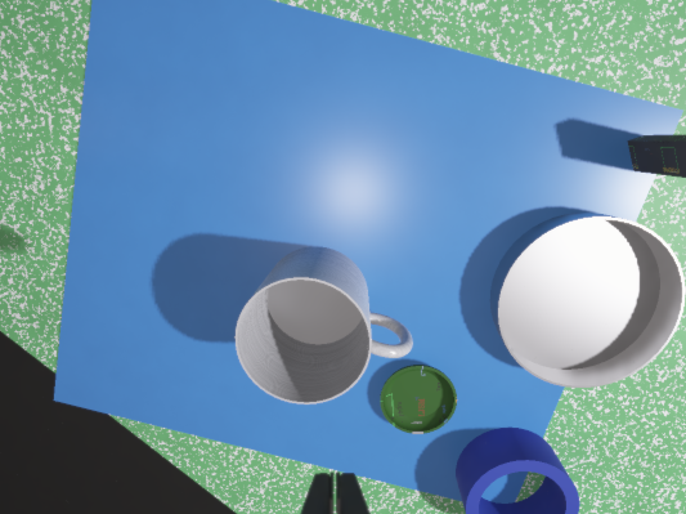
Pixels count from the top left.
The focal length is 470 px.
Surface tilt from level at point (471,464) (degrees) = 90
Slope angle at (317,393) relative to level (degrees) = 89
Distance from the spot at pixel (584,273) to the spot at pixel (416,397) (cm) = 18.5
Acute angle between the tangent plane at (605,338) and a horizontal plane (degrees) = 0
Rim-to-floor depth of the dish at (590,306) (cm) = 2.8
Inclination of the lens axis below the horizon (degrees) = 76
